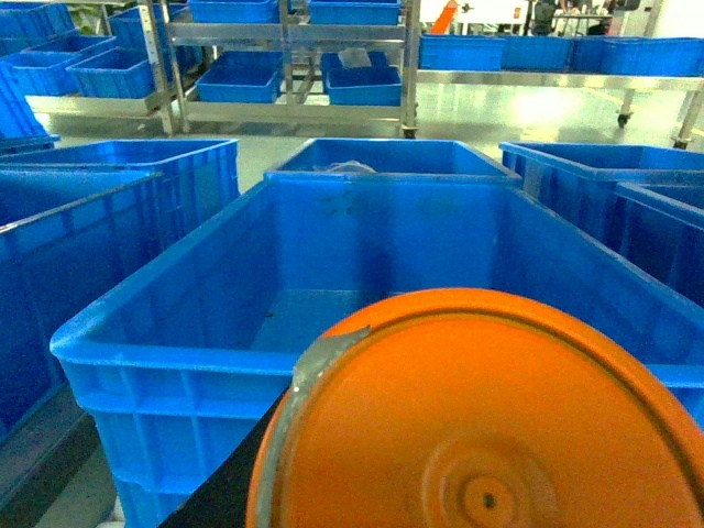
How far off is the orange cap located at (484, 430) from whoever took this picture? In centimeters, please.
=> 7.9 cm
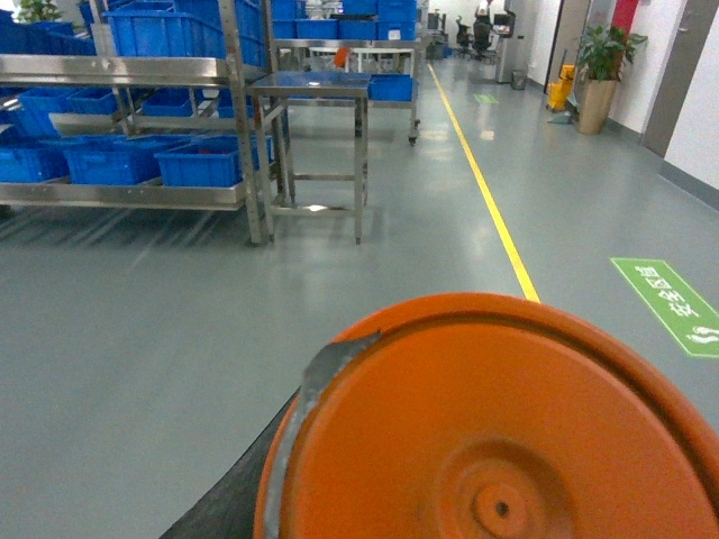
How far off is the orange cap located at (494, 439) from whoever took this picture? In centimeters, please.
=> 9.5 cm
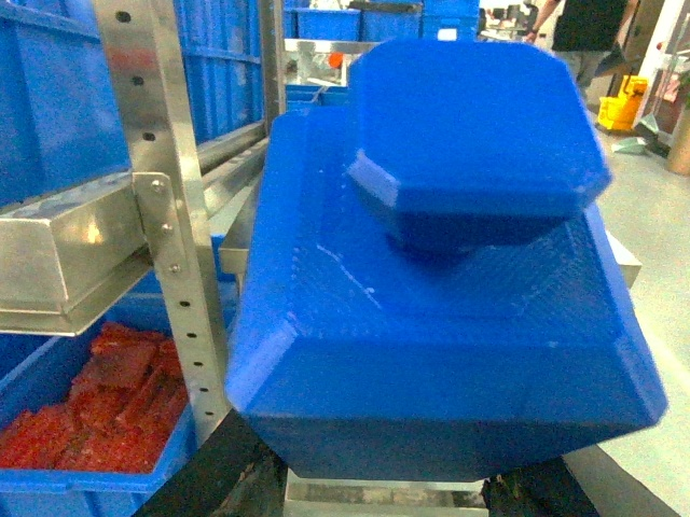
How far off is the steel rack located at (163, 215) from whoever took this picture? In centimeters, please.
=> 45.0 cm
